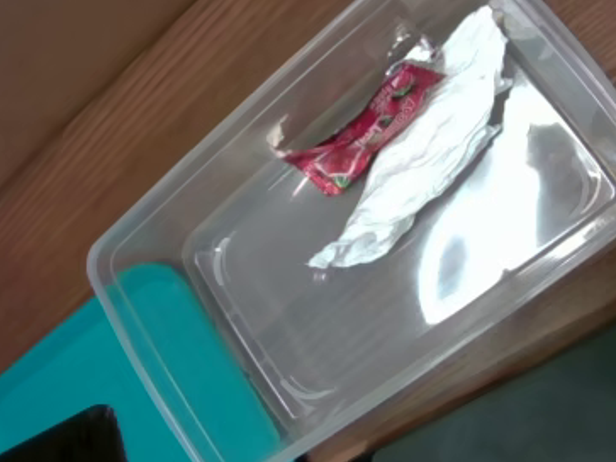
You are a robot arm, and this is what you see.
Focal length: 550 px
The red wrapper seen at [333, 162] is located 312 millimetres from the end effector's fingertips.
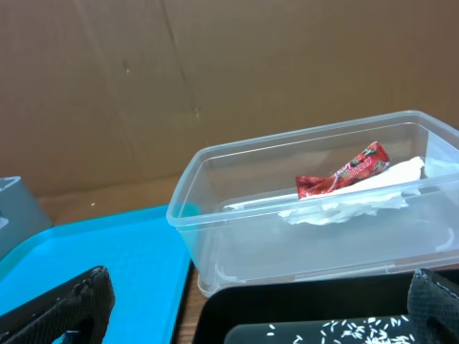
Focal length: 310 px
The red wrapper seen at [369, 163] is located 349 millimetres from the end effector's fingertips.
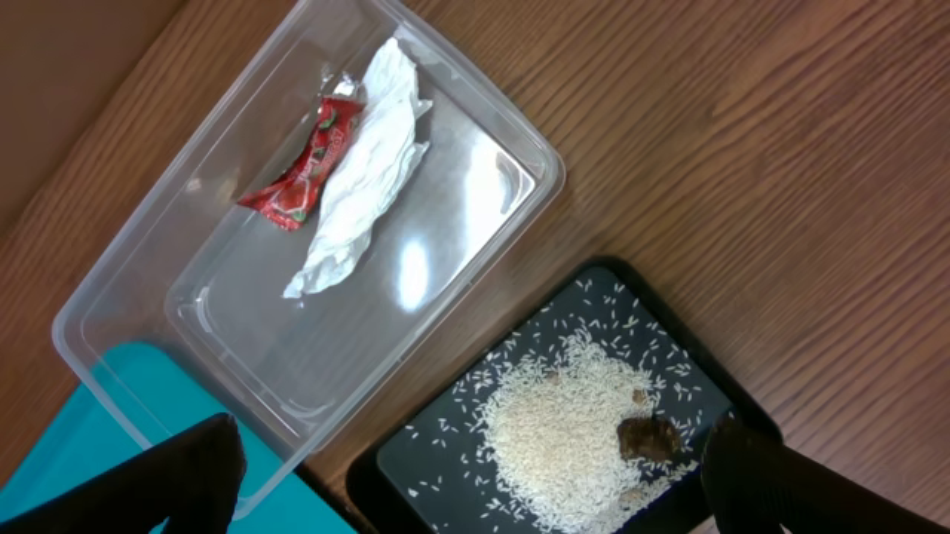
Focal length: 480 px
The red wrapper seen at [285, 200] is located 324 millimetres from the end effector's fingertips.
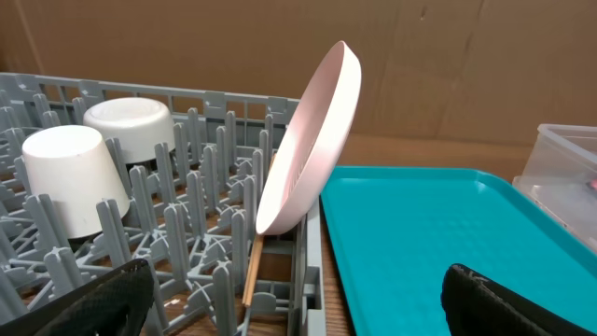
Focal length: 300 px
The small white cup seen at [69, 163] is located 239 millimetres from the end effector's fingertips.
